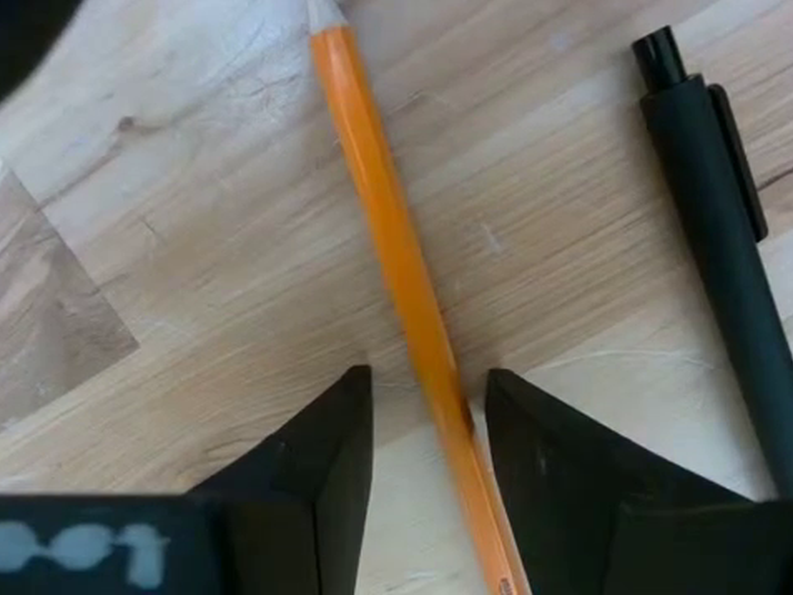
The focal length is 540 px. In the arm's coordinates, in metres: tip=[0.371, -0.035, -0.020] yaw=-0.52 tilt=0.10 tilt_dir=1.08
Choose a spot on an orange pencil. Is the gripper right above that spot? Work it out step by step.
Orange pencil: pixel (406, 296)
Where the gripper would land: (434, 395)
Gap right in the picture ≈ -0.006 m
Gap up in the picture ≈ 0.024 m
Picture right, in the arm's axes = (cos(yaw), sin(yaw)) = (cos(-0.52), sin(-0.52)) = (0.868, -0.497)
Picture up, in the arm's axes = (-sin(yaw), cos(yaw)) = (0.497, 0.868)
Move = gap right × picture right + gap up × picture up = -0.006 × (0.868, -0.497) + 0.024 × (0.497, 0.868) = (0.007, 0.024) m
Target = tip + move = (0.371, -0.035) + (0.007, 0.024) = (0.378, -0.011) m
Distance to move = √(0.007² + 0.024²) = 0.025 m
Lined up (within 0.02 m)? 0.025 ≥ 0.02, so no
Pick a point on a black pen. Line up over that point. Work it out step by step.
Black pen: pixel (728, 281)
Where the gripper would land: (434, 395)
Gap right in the picture ≈ 0.045 m
Gap up in the picture ≈ 0.027 m
Picture right, in the arm's axes = (cos(yaw), sin(yaw)) = (cos(-0.52), sin(-0.52)) = (0.868, -0.497)
Picture up, in the arm's axes = (-sin(yaw), cos(yaw)) = (0.497, 0.868)
Move = gap right × picture right + gap up × picture up = 0.045 × (0.868, -0.497) + 0.027 × (0.497, 0.868) = (0.052, 0.001) m
Target = tip + move = (0.371, -0.035) + (0.052, 0.001) = (0.423, -0.034) m
Distance to move = √(0.052² + 0.001²) = 0.052 m
Lined up before moving (within 0.02 m)? 0.052 ≥ 0.02, so no
